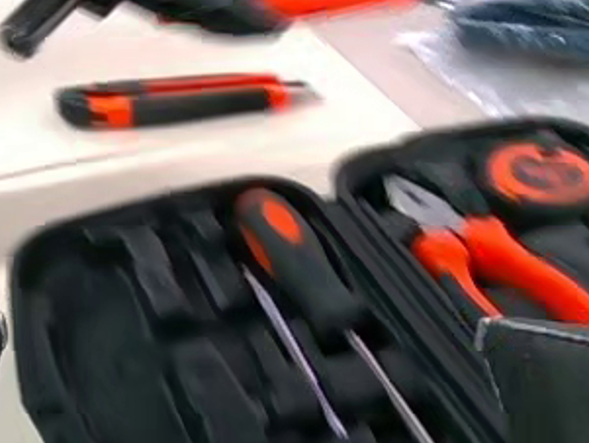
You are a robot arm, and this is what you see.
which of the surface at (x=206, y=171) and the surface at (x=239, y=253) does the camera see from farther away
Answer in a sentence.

The surface at (x=206, y=171) is farther.

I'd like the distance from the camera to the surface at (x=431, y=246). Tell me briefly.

0.327 meters.

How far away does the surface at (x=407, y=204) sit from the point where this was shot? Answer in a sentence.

The depth is 0.358 meters.

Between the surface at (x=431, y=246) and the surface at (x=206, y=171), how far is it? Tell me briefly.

Straight line: 0.147 meters.

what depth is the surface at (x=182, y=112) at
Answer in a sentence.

The camera is 0.468 meters from the surface at (x=182, y=112).

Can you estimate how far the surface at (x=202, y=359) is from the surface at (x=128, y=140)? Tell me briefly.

0.209 meters or so.

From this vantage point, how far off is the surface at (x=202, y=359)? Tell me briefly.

0.275 meters.

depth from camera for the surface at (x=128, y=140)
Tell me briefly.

Around 0.449 meters.

